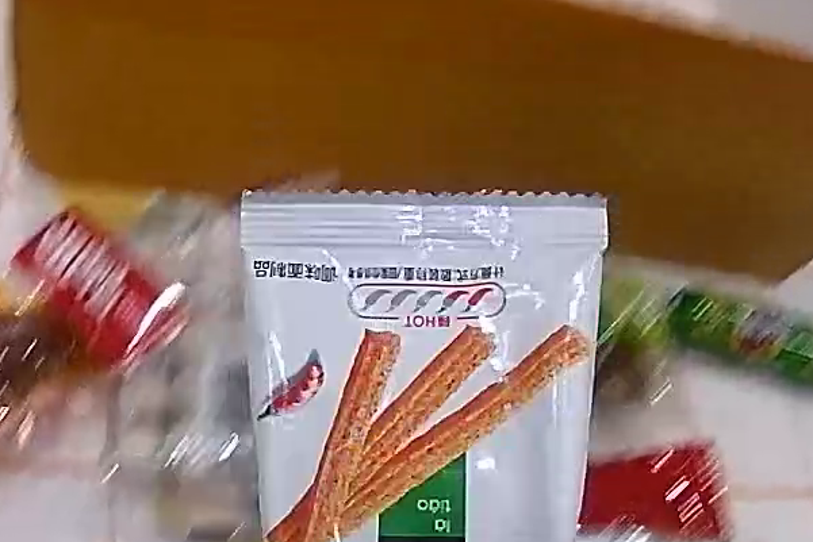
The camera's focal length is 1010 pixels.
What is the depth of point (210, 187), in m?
0.327
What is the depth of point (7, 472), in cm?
27.0
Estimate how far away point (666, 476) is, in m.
0.309
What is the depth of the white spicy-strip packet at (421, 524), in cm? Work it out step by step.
True size ≈ 4.7 cm
Opposite edges: (263, 524), (575, 524)
Apparent size = 575 - 263 = 312 px
Distance = focal length · true size / apparent size = 1010 · 4.7 / 312 = 15.2 cm
